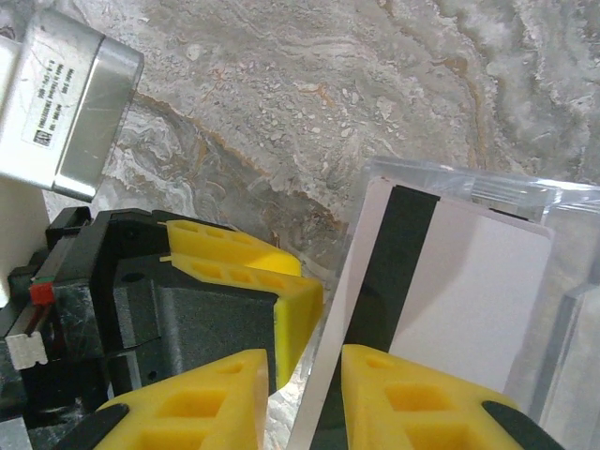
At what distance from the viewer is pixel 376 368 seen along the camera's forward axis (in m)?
0.08

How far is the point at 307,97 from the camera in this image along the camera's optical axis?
0.19 m

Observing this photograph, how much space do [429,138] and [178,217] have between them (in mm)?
117

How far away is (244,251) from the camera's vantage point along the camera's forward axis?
6.30 inches

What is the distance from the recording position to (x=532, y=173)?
0.468 ft

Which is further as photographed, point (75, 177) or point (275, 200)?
point (275, 200)

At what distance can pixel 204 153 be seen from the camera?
0.21 meters

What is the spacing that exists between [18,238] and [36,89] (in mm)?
47

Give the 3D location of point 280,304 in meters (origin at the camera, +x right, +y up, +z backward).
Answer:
(-0.006, -0.025, -0.115)

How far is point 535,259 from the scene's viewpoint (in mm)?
90

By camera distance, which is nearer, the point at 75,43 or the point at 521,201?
the point at 75,43

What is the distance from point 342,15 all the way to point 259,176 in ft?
0.30

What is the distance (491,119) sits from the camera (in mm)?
150

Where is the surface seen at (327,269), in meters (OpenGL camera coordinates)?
(0.013, -0.021, -0.175)

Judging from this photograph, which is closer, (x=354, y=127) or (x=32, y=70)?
(x=32, y=70)

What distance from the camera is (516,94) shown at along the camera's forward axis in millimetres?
147

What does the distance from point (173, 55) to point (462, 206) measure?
0.21 metres

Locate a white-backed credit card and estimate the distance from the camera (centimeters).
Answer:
[469,291], 9.4 centimeters
